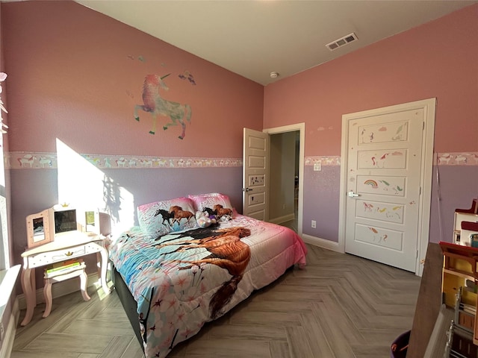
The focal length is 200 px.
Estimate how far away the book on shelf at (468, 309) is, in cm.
63.3
